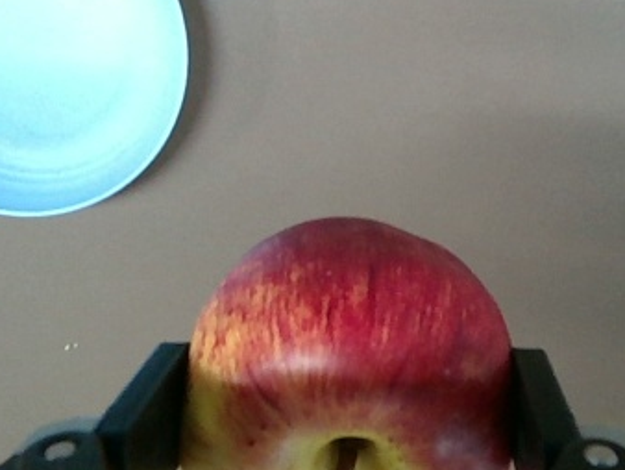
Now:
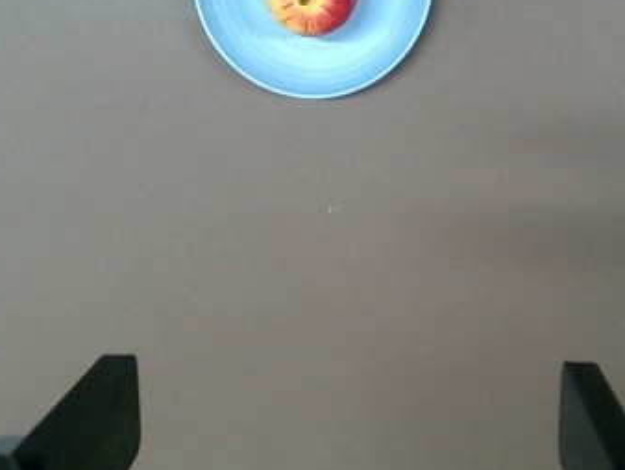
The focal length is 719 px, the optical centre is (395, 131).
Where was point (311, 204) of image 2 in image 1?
[40, 340]
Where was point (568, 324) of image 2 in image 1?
out of view
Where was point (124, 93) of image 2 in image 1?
out of view
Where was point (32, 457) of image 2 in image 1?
on the gripper
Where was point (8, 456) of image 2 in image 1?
on the gripper
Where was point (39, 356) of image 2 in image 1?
out of view
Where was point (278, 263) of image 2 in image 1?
out of view
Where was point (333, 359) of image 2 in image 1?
out of view
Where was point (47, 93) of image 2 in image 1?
out of view
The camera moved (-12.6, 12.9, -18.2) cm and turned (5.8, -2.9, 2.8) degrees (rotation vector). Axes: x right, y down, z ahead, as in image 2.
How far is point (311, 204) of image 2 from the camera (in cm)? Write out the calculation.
Match in image 1: (40, 340)
Lens distortion: small
Corrected for the turn = (40, 340) rotated by (-5.8, 2.9, -2.8) degrees = (85, 432)
Disparity in y = 432 - 204 = 228 px
Pixels from centre = 432 - 131 = 301 px
Depth = (focal length * move down - pixels from centre * move ahead) / disparity = (719 * 12.9 - 301 * (-18.2)) / 228 = (9275.1 - (-5478.2)) / 228 = 14753.3 / 228 = 64.7 cm
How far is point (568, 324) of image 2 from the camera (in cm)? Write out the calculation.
Match in image 1: out of view, so can't triangulate
Depth ≈ 65.5 cm
